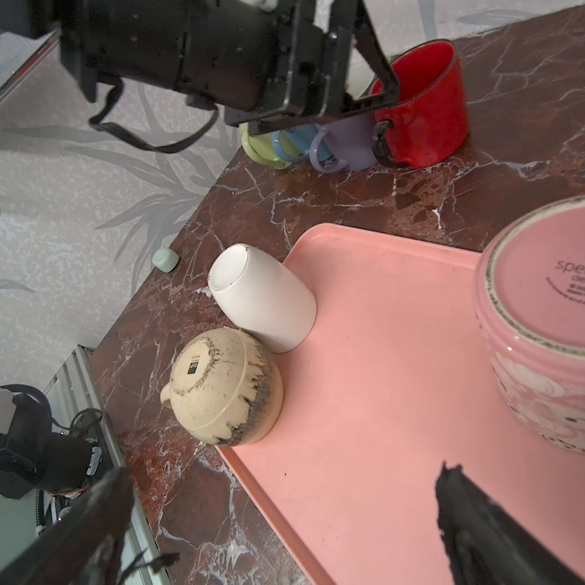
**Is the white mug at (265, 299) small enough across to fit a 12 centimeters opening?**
Yes.

